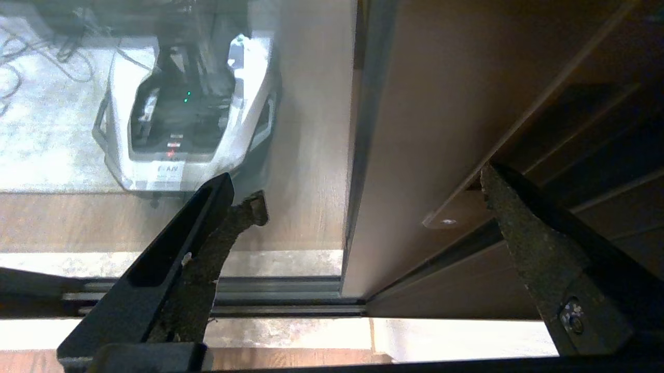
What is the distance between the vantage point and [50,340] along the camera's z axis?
1.076 metres

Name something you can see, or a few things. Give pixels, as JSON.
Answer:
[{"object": "slim handle", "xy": [499, 146]}]
